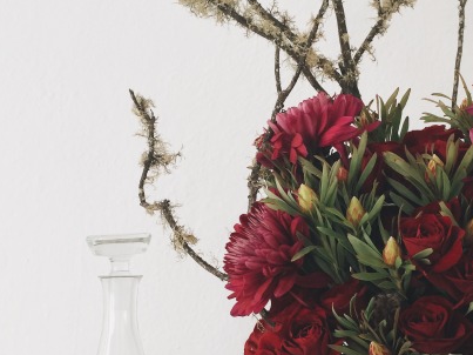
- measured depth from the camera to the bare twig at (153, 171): 1.2 metres
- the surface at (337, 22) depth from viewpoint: 1.2 metres
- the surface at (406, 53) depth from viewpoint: 1.2 metres
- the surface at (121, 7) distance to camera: 1.3 metres
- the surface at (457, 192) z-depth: 0.9 metres
